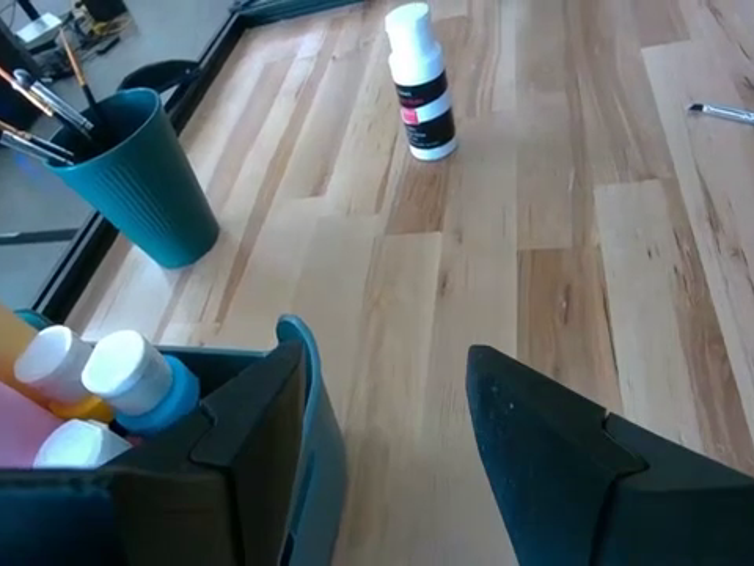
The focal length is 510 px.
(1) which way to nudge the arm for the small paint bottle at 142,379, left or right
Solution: Left
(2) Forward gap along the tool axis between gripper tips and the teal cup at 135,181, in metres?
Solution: 0.216 metres
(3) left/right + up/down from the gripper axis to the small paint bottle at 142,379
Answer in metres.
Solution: Left: 0.084 metres; down: 0.041 metres
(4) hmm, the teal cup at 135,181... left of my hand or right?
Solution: Left
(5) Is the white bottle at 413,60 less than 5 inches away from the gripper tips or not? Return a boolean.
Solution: False
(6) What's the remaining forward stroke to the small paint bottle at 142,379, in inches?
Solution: 2.7 inches
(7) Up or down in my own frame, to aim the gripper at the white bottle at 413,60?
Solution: Up
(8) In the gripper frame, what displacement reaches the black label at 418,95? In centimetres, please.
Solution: Right: 3.8 centimetres; up: 6.0 centimetres; forward: 25.0 centimetres
